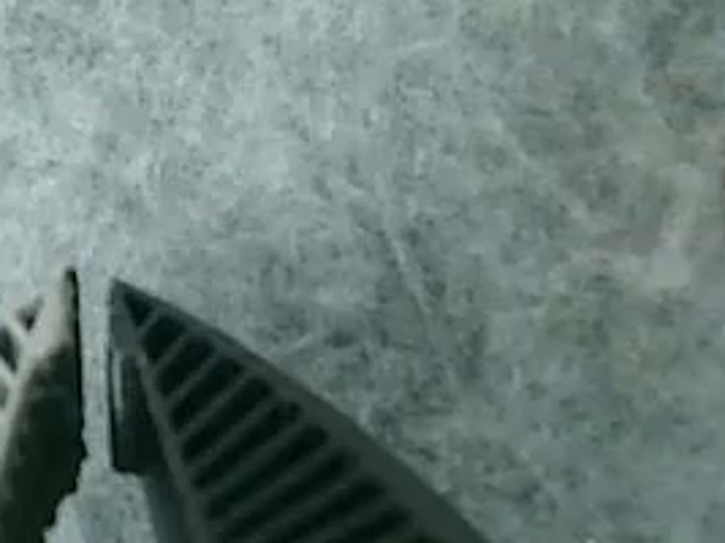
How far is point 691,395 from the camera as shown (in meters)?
0.164

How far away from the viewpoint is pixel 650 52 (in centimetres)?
16.8

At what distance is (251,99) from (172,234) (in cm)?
2.1

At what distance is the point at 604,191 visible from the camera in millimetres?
166

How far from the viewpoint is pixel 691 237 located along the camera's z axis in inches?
6.53

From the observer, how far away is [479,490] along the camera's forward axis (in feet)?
0.529

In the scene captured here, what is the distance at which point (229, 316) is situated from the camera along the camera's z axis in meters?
0.161

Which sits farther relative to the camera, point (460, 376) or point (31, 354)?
point (460, 376)

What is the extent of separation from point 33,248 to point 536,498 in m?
0.073

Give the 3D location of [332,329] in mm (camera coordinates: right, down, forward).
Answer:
(-4, 8, 162)

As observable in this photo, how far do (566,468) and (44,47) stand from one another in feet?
0.290

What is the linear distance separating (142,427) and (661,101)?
0.288 ft

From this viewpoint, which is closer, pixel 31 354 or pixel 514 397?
pixel 31 354

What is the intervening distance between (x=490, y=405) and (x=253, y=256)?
3.6cm

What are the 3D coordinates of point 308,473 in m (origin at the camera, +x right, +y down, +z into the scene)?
(-0.004, 0.016, 0.100)

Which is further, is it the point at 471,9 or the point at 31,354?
the point at 471,9

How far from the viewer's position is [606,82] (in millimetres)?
167

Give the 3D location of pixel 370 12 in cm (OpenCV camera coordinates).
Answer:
(0.1, -3.5, 16.6)

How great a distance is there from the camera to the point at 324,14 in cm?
16.5

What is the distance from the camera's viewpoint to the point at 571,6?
0.168 meters
